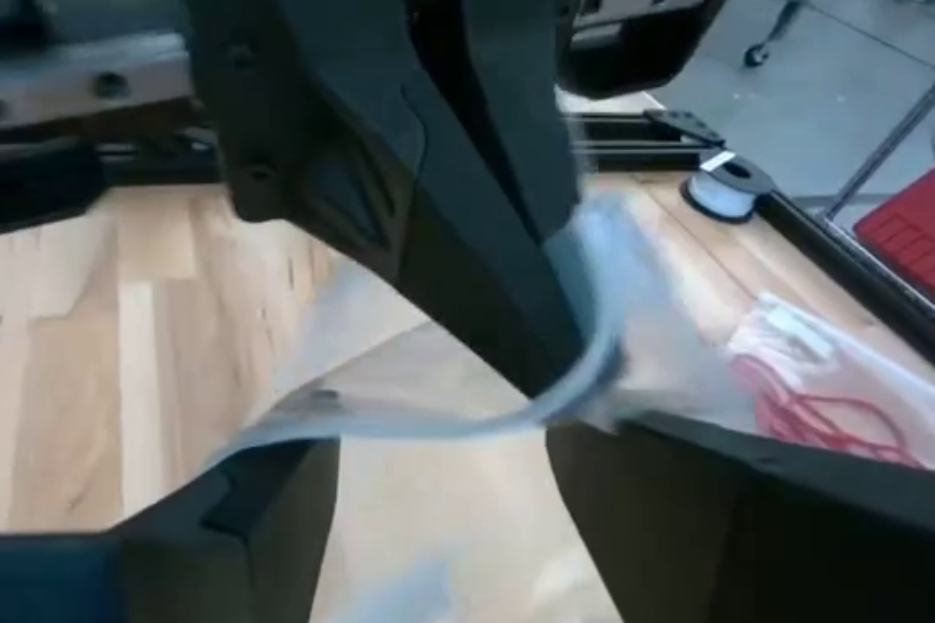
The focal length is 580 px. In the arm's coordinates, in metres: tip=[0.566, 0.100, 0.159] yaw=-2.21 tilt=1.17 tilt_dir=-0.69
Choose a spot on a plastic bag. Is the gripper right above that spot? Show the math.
Plastic bag: at (841, 401)
Spot straight below the gripper: (444, 413)
Gap right in the image ≈ 0.302 m
Gap up in the image ≈ 0.162 m
Image right, in the arm's axes = (cos(yaw), sin(yaw)) = (cos(-2.21), sin(-2.21)) = (-0.597, -0.803)
Image up, in the arm's axes = (-sin(yaw), cos(yaw)) = (0.803, -0.597)
Move = gap right · image right + gap up · image up = 0.302 · (-0.597, -0.803) + 0.162 · (0.803, -0.597) = (-0.050, -0.339) m
Goal = tip + move = (0.566, 0.100) + (-0.050, -0.339) = (0.516, -0.239) m
Length of the move = √((-0.050)² + (-0.339)²) = 0.343 m
Lined up (within 0.02 m)? 0.343 ≥ 0.02, so no
